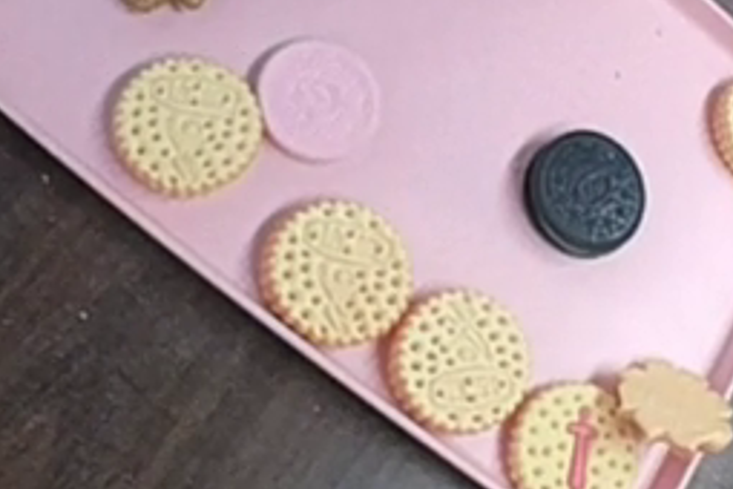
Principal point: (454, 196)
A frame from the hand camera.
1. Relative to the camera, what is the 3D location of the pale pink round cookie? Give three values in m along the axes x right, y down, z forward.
(-0.046, -0.035, 0.328)
